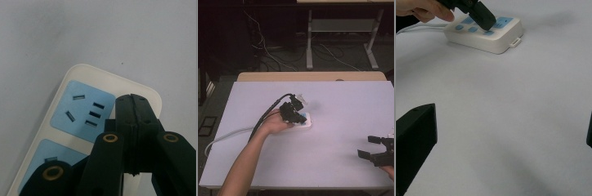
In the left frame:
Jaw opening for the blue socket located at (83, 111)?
Approximately 1.2 in.

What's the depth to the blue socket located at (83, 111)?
4.5 in or so.

